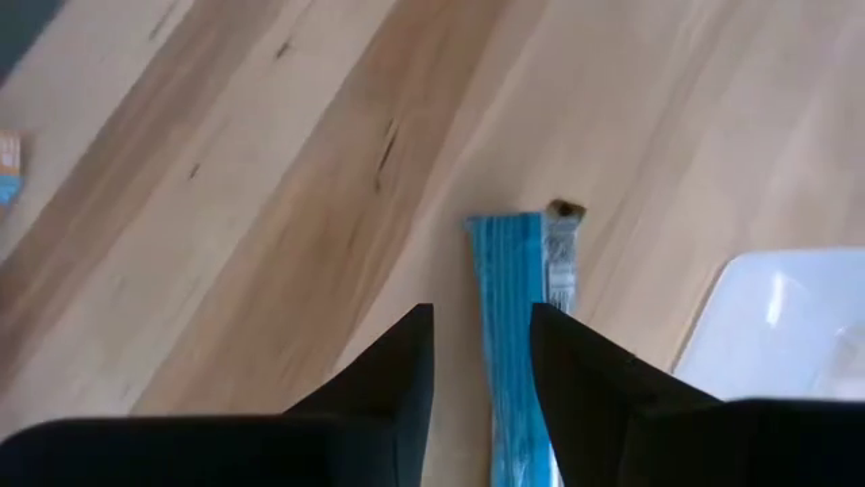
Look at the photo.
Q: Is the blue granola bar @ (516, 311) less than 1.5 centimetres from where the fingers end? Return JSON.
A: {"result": false}
